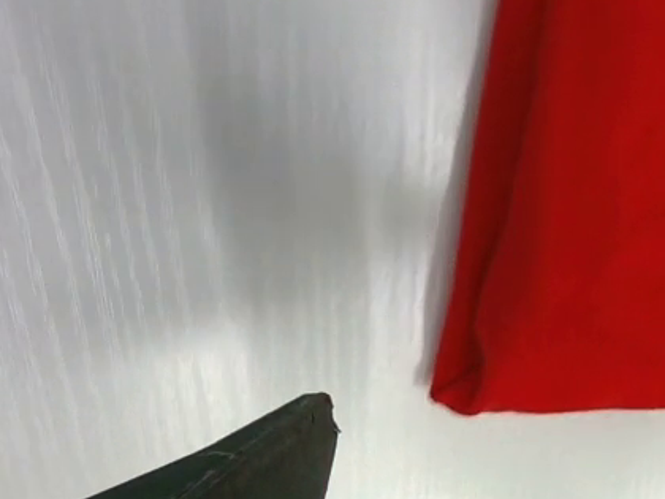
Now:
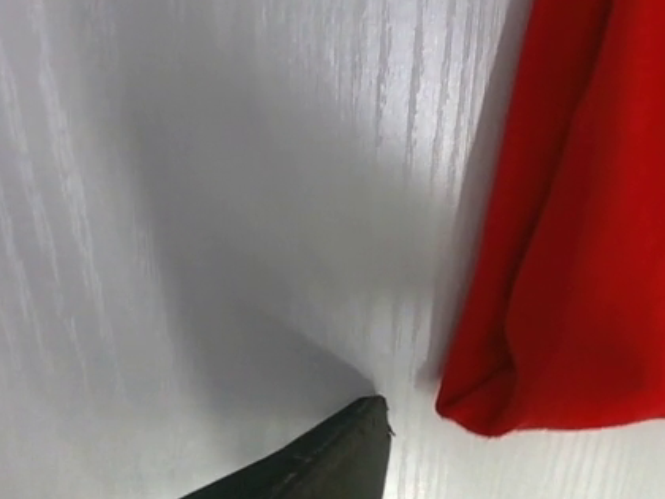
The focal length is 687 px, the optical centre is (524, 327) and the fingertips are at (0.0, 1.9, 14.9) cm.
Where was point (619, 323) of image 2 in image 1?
[568, 323]
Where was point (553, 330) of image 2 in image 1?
[515, 328]
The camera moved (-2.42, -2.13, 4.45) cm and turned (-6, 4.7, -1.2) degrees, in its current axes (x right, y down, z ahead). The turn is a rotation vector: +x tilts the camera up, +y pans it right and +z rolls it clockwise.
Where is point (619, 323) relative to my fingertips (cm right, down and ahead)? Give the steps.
In image 1: (568, 323)
Lens distortion: small
With the camera's turn undone = (568, 323) rotated by (6, -4.7, 1.2) degrees = (512, 251)
Disparity in x = 512 - 619 = -107 px
Pixels from centre = 512 - 524 = -12 px
Depth = (focal length * move right - pixels from centre * move ahead) / disparity = (687 * (-2.42) - (-12) * 4.45) / (-107) = (-1662.54 - (-53.4)) / (-107) = -1609.14 / (-107) = 15.0 cm
Right of the camera = (x - centre x) * depth / focal length = (619 - 524) * 15.0 / 687 = 2.1 cm
Down from the camera = (y - centre y) * depth / focal length = (323 - 327) * 15.0 / 687 = -0.1 cm
From the fingertips = (right, down, depth) - fingertips = (2.1, -0.1, 15.0) - (0.0, 1.9, 14.9) = (2.1, -2.0, 0.1) cm
Between the fingers? no
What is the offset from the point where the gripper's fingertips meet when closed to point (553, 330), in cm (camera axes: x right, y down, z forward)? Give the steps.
In image 1: (515, 328)
Lens distortion: small
With the camera's turn undone = (515, 328) rotated by (6, -4.7, 1.2) degrees = (459, 255)
Disparity in x = 459 - 553 = -94 px
Pixels from centre = 459 - 524 = -65 px
Depth = (focal length * move right - pixels from centre * move ahead) / disparity = (687 * (-2.42) - (-65) * 4.45) / (-94) = (-1662.54 - (-289.25)) / (-94) = -1373.29 / (-94) = 14.6 cm
Right of the camera = (x - centre x) * depth / focal length = (553 - 524) * 14.6 / 687 = 0.6 cm
Down from the camera = (y - centre y) * depth / focal length = (330 - 327) * 14.6 / 687 = 0.1 cm
From the fingertips = (right, down, depth) - fingertips = (0.6, 0.1, 14.6) - (0.0, 1.9, 14.9) = (0.6, -1.8, -0.3) cm
Between the fingers? maybe
